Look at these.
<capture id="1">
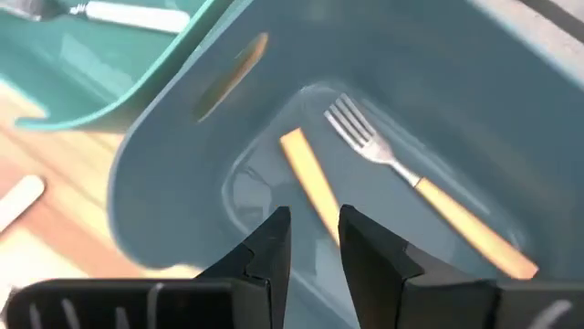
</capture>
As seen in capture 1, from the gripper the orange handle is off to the right.
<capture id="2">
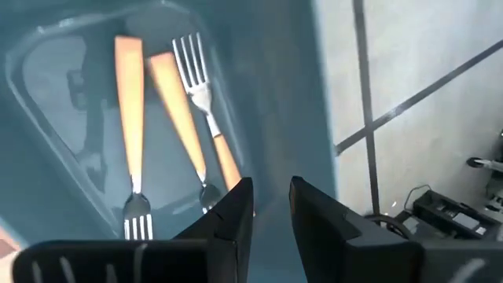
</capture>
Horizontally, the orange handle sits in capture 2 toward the left.
